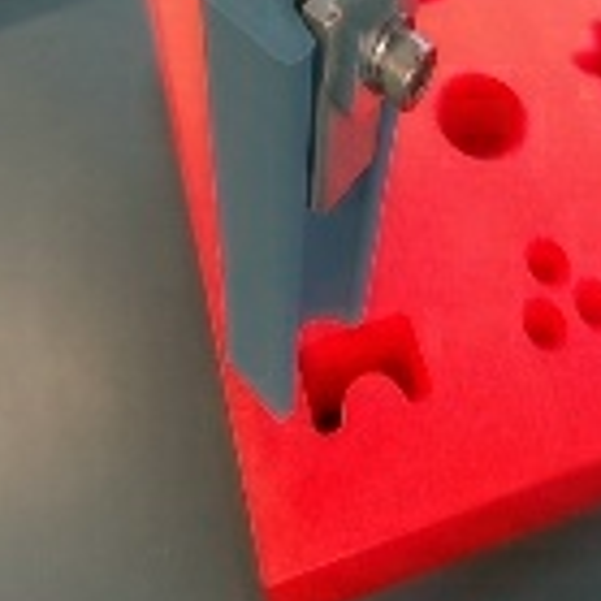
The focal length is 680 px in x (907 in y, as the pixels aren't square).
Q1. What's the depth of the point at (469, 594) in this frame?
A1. Approximately 25.3 cm.

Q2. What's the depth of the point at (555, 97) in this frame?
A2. Approximately 28.1 cm.

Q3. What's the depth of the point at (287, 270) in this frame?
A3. Approximately 14.9 cm.

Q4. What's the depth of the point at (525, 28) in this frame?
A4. Approximately 29.8 cm.

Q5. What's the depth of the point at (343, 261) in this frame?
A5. Approximately 17.5 cm.

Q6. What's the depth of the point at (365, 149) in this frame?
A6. Approximately 14.1 cm.

